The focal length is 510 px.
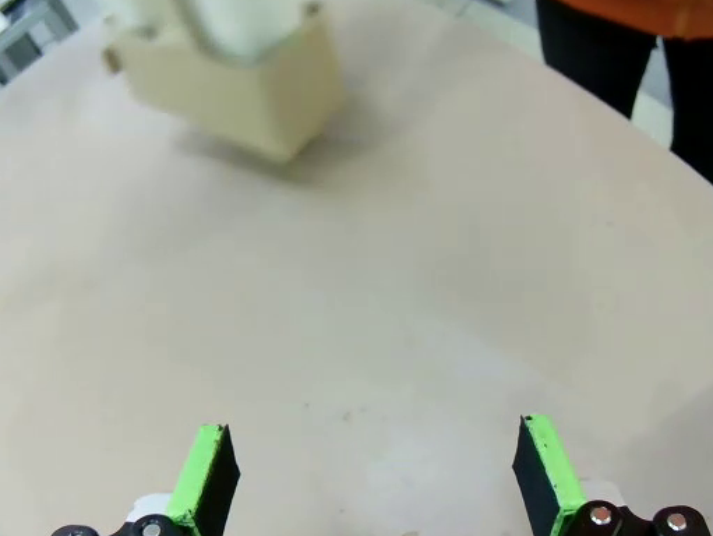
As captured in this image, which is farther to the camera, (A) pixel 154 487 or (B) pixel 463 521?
(A) pixel 154 487

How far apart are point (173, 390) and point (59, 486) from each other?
0.389 ft

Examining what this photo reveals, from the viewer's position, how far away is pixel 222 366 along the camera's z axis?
321 mm

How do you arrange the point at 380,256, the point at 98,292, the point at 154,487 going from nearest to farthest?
the point at 154,487, the point at 380,256, the point at 98,292

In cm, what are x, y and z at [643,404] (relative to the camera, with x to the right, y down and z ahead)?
(16.1, 7.3, 24.5)

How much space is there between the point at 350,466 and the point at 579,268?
184 mm

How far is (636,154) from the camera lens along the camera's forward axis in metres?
0.339

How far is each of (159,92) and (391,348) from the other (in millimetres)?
271

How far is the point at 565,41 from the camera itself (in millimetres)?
600

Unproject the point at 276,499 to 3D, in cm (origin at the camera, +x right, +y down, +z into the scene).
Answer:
(-4.5, 13.0, 26.4)

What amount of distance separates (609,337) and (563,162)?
142 millimetres

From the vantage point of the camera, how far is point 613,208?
318mm

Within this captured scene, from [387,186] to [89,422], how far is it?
0.280m

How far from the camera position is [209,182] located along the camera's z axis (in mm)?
425

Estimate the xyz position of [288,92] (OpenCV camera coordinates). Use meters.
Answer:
(-0.046, -0.119, 0.329)

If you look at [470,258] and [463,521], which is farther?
[470,258]

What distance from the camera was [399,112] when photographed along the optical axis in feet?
1.367

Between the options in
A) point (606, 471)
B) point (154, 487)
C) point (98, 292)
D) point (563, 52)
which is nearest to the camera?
point (606, 471)

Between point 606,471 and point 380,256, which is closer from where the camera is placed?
point 606,471

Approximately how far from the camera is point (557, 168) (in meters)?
0.347

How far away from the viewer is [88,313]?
37.8 centimetres

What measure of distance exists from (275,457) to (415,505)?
86mm

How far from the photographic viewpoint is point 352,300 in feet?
1.070
